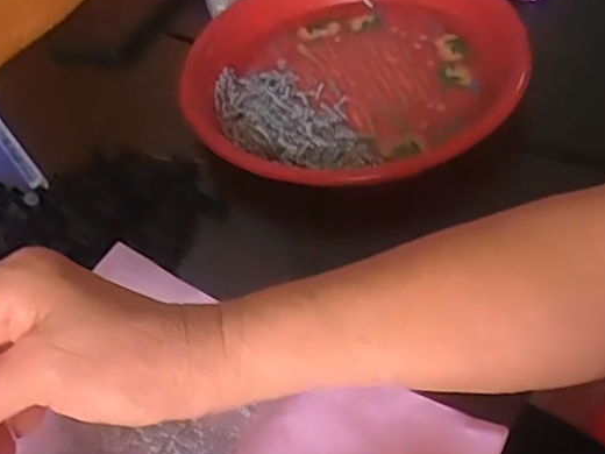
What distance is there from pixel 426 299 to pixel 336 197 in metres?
0.144

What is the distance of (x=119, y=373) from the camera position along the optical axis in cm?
26.3

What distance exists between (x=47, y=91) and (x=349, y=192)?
1.060ft

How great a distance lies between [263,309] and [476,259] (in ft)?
0.324

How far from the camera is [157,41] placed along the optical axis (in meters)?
0.596

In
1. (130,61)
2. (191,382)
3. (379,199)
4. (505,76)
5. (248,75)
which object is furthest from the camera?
(130,61)

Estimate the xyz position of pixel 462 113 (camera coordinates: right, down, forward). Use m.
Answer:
(0.110, -0.078, 0.479)

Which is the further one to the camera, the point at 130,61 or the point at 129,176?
the point at 130,61

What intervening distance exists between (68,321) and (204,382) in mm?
57

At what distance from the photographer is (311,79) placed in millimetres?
522

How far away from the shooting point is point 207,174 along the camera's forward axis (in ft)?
1.540

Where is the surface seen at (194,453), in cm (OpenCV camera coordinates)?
(-5.3, 11.1, 33.7)

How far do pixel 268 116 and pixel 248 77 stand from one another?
2.29 inches

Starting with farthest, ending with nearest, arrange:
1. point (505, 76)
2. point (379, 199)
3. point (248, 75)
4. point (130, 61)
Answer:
1. point (130, 61)
2. point (248, 75)
3. point (505, 76)
4. point (379, 199)

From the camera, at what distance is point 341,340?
293 mm

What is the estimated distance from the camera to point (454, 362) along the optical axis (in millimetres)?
307

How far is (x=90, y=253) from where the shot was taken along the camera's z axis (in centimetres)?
42.2

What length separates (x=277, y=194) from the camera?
442 mm

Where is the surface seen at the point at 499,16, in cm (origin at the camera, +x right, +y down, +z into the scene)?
(14.4, -15.3, 51.0)

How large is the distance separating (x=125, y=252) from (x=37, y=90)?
10.96 inches

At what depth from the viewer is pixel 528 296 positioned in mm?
298

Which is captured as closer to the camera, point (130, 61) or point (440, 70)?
point (440, 70)
